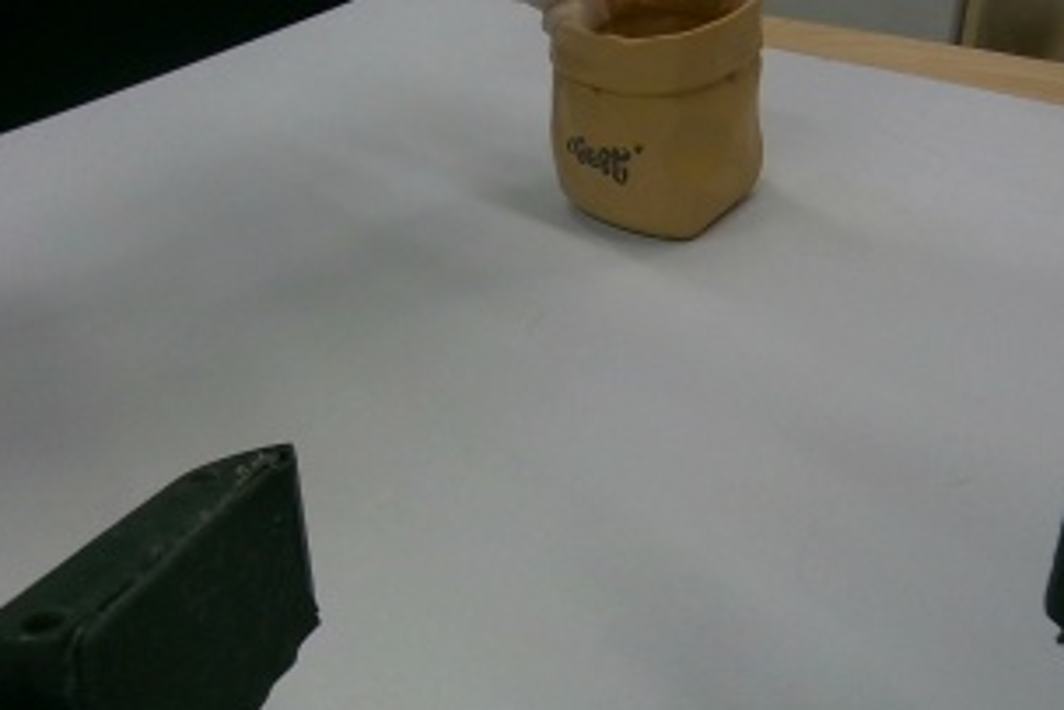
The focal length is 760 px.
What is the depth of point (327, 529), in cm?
21.3
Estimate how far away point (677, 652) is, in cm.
17.3
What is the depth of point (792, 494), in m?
0.201
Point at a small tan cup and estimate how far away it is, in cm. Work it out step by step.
Position in the image: (656, 138)
Edge pixels: (554, 118), (757, 118)
Span in pixels = 757 − 554 = 203 px
Real span ≈ 7.6 cm
Depth = focal length × real span / span in pixels = 760 × 7.6 / 203 = 28.5 cm
